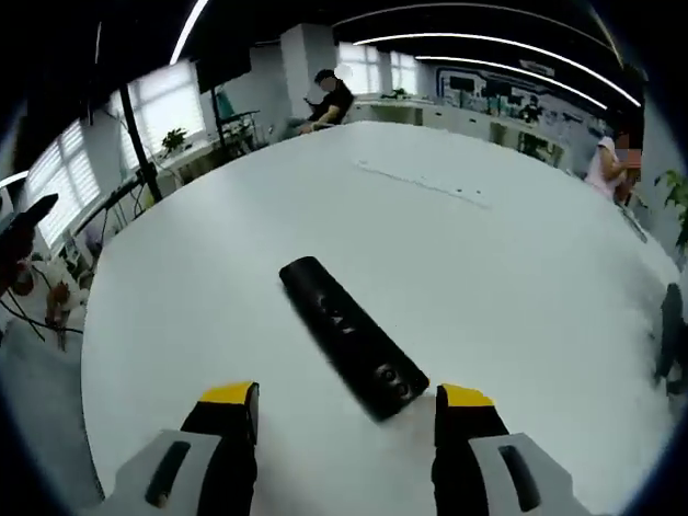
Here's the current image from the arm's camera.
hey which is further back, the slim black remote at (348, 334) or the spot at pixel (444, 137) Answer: Looks like the spot at pixel (444, 137).
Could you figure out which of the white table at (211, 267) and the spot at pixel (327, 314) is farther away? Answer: The white table at (211, 267), I'd say.
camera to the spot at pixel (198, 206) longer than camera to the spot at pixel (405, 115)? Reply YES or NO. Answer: NO
